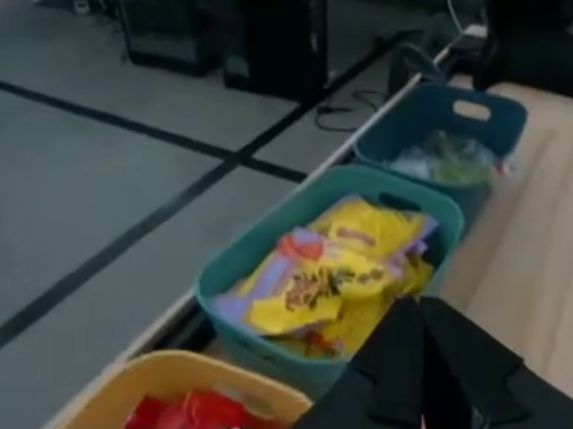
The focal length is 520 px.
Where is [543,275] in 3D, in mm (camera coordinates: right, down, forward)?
(178, 42, 339)

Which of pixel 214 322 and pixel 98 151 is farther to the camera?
pixel 98 151

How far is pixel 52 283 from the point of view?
1610 mm

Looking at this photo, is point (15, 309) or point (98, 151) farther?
point (98, 151)

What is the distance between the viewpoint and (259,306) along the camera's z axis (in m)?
0.265

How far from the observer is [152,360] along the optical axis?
244 mm

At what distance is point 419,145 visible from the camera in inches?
16.38

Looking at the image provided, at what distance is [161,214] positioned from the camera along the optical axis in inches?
72.40

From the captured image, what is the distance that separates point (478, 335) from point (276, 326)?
0.585ft

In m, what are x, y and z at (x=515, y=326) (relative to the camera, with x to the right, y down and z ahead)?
(0.143, 0.070, 0.306)

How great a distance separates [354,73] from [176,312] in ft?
8.257

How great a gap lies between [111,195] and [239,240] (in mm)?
1750

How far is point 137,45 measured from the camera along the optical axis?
9.538 ft

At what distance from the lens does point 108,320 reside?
57.93 inches

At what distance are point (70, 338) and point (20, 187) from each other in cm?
82.5

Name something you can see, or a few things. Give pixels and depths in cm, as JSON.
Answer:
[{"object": "orange bowl", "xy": [150, 381], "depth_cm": 24.7}]

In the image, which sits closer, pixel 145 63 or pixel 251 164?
pixel 251 164

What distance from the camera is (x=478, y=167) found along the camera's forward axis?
368 millimetres
